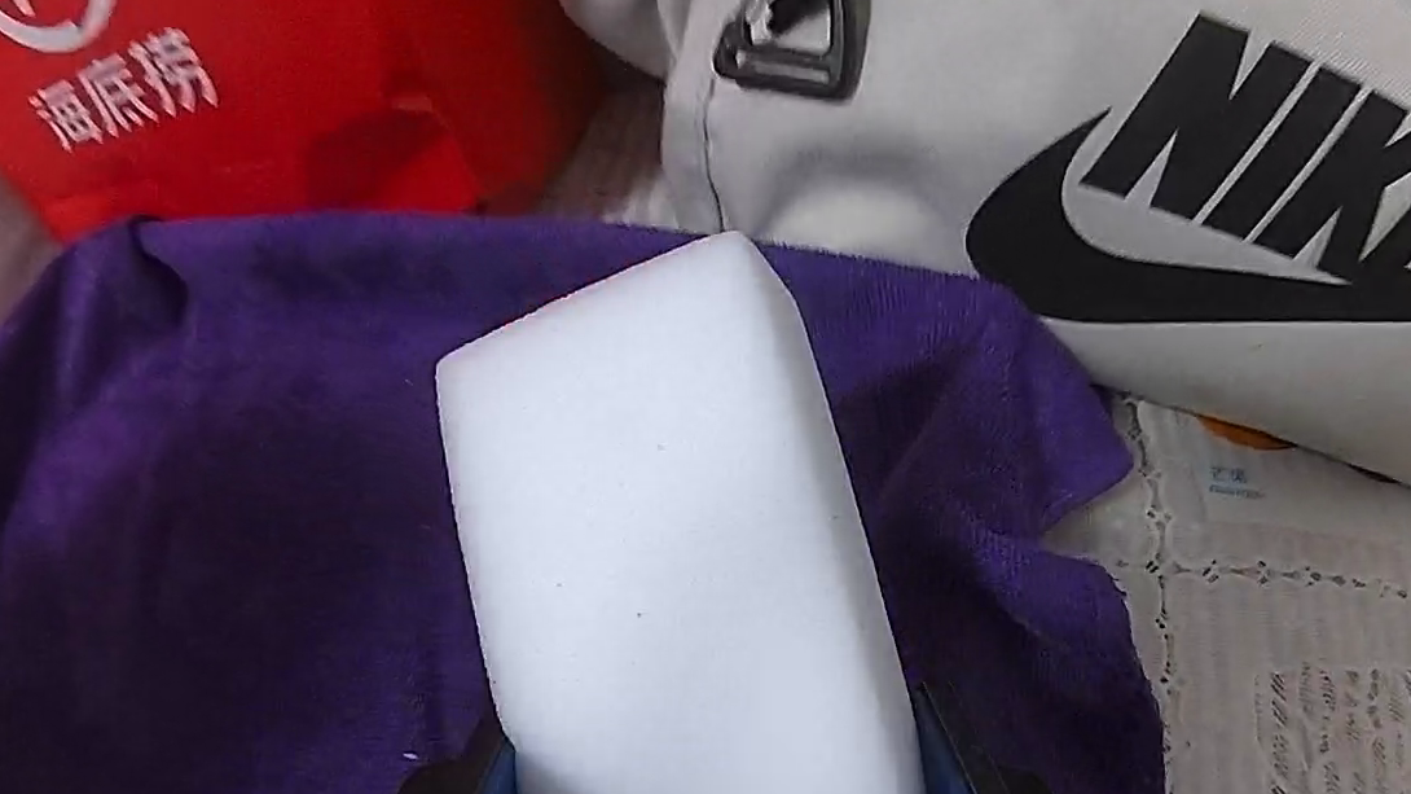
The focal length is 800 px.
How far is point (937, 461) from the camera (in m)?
0.139
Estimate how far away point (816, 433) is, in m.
0.096
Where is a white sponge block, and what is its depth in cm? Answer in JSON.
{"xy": [678, 586], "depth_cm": 9.5}
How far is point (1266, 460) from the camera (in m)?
0.173
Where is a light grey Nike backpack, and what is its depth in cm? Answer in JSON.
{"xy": [1164, 68], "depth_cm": 11.5}
